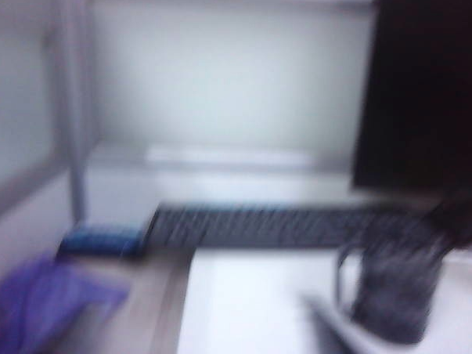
end effector to the purple cloth at (43,308) axial = 215 millimetres.
the cup at (394,292) distance to camera = 336 millimetres.
